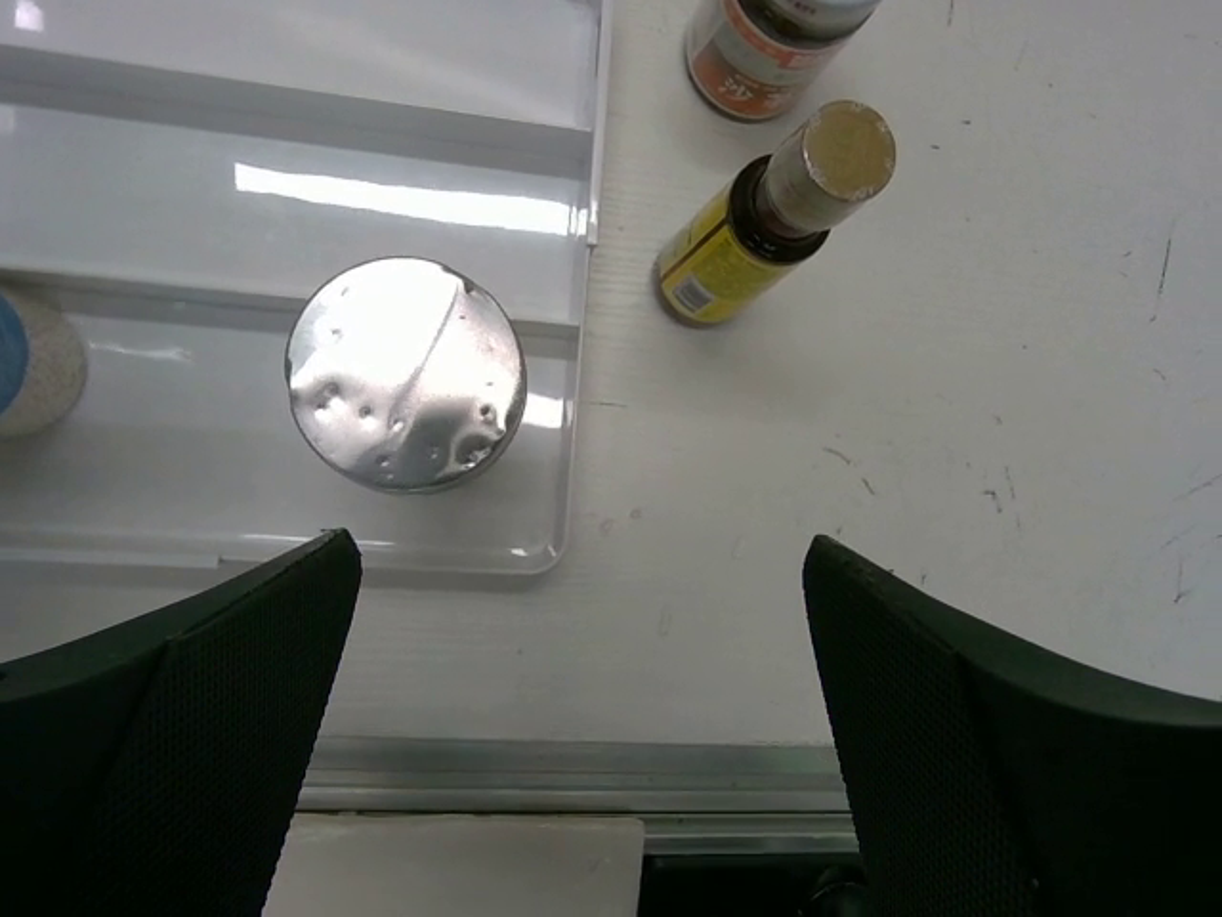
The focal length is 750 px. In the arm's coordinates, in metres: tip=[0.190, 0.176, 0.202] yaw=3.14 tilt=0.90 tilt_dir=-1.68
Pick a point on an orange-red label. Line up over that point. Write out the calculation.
Orange-red label: at (764, 48)
Going straight down, the gripper lands at: (543, 510)
Gap right in the image ~ 0.084 m
Gap up in the image ~ 0.185 m
Image right, in the arm's axes = (cos(yaw), sin(yaw)) = (cos(3.14), sin(3.14)) = (-1.000, 0.002)
Image up, in the arm's axes = (-sin(yaw), cos(yaw)) = (-0.002, -1.000)
Move = gap right * image right + gap up * image up = 0.084 * (-1.000, 0.002) + 0.185 * (-0.002, -1.000) = (-0.084, -0.185) m
Target = tip + move = (0.190, 0.176) + (-0.084, -0.185) = (0.106, -0.009) m
Length of the move = sqrt((-0.084)**2 + (-0.185)**2) = 0.203 m
Already lined up (within 0.02 m)? 0.203 >= 0.02, so no
